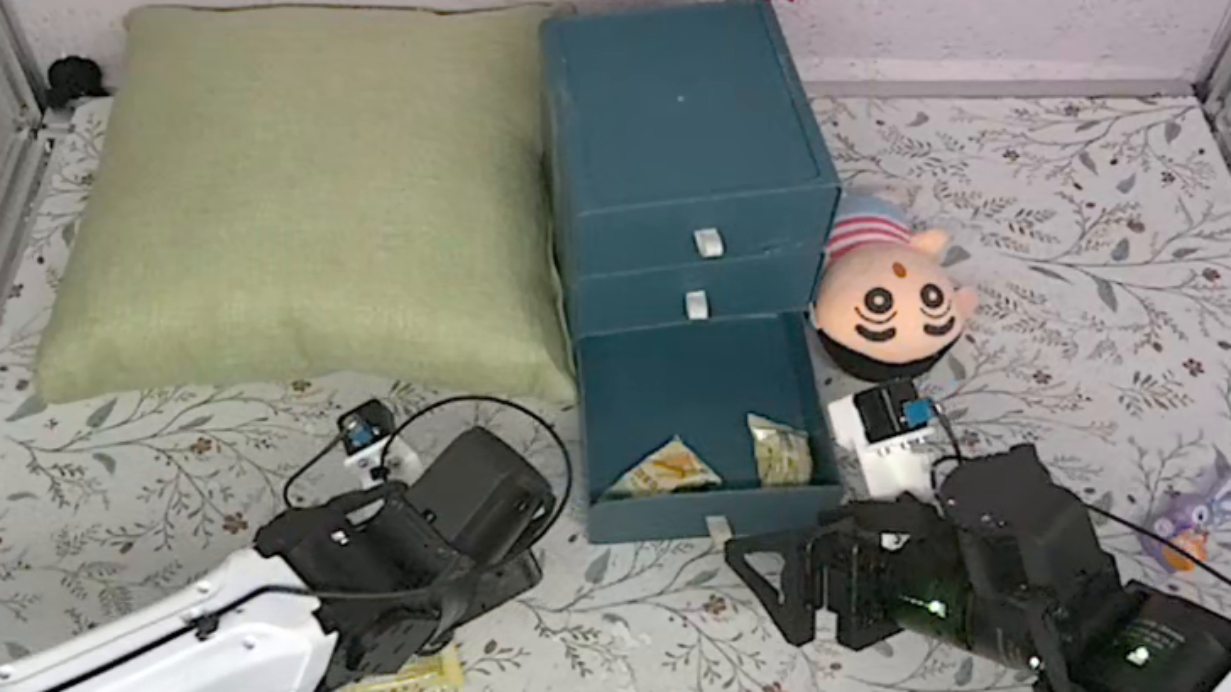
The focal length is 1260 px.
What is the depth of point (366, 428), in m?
0.782
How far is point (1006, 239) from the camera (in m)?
1.129
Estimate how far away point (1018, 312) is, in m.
1.083
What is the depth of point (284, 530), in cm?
60.7
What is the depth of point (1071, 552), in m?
0.621
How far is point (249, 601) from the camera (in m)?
0.560
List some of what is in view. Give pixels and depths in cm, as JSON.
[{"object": "green cushion pillow", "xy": [386, 215], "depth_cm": 97.5}, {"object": "teal drawer cabinet", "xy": [694, 163], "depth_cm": 89.2}, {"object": "round-faced plush doll", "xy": [888, 307], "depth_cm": 97.4}]
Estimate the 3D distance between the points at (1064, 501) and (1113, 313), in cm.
51.7
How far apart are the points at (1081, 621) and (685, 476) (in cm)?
36.2
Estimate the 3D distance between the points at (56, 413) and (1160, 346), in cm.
91.2
